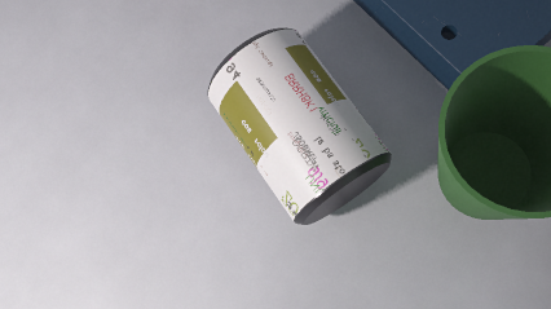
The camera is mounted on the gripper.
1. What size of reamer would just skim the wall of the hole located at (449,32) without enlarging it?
Approx. 1 cm.
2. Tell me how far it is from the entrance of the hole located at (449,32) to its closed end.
Approx. 1 cm.
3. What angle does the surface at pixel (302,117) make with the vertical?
Approx. 86 degrees.
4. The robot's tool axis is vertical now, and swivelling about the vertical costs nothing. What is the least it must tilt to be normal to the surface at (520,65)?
Approx. 83 degrees.
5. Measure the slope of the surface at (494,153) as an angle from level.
Approx. 0 degrees.
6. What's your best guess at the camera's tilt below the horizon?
Approx. 75 degrees.
